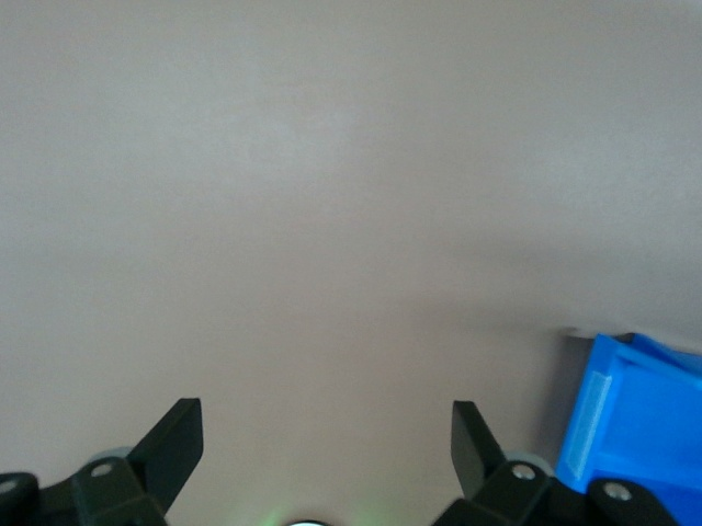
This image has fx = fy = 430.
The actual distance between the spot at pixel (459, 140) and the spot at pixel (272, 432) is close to 521 mm.
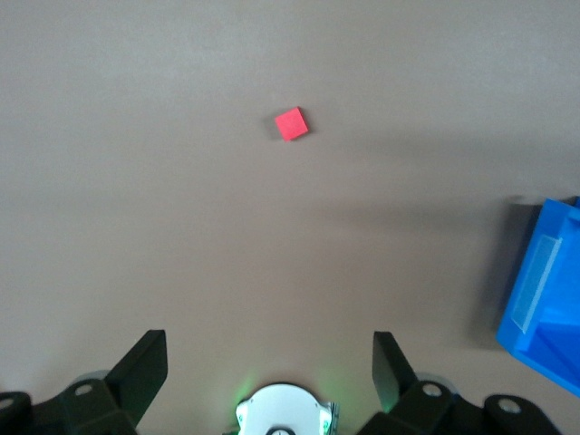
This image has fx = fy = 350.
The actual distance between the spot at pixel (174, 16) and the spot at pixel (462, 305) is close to 609 mm.
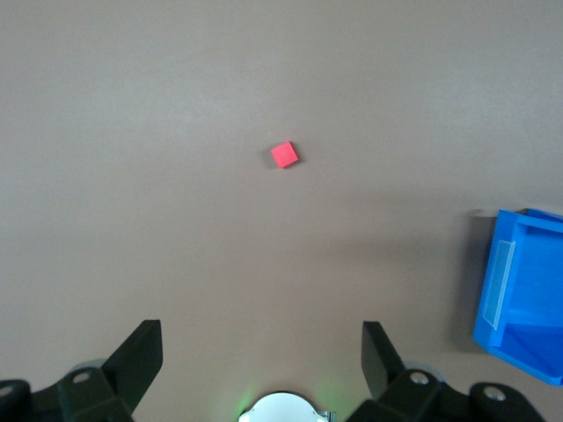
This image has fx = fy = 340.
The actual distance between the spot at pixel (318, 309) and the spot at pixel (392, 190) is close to 261 mm.
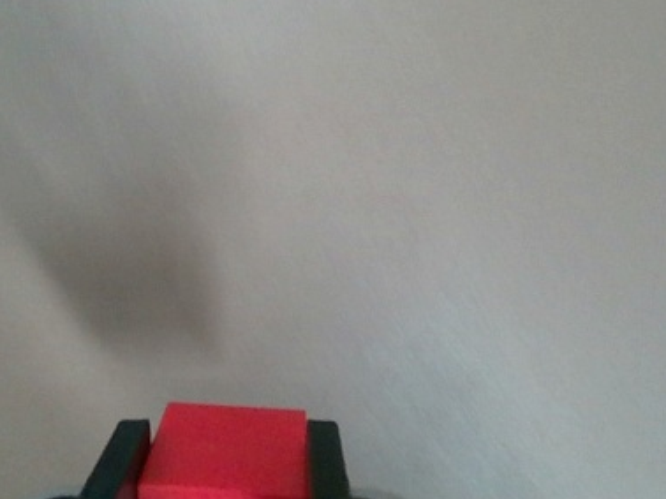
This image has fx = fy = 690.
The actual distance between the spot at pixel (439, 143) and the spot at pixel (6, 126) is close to 130 mm.
